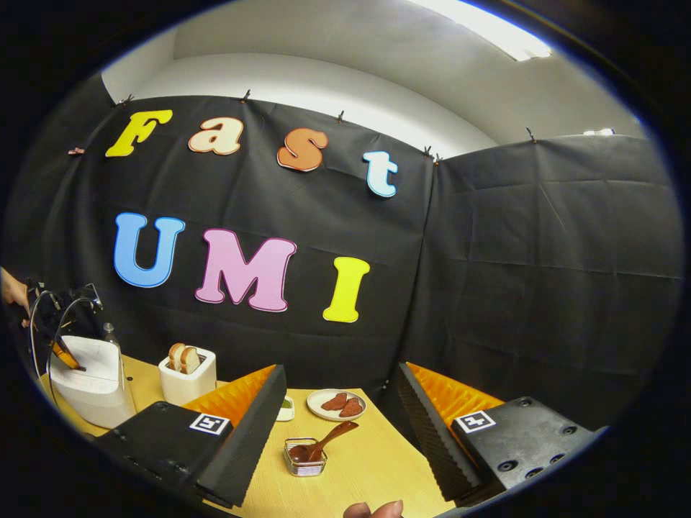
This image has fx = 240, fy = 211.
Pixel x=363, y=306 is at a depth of 96.7 cm.
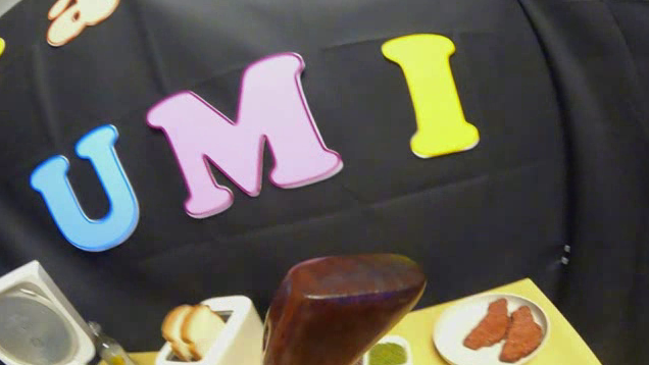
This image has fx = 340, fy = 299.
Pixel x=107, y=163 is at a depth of 66.4 cm.
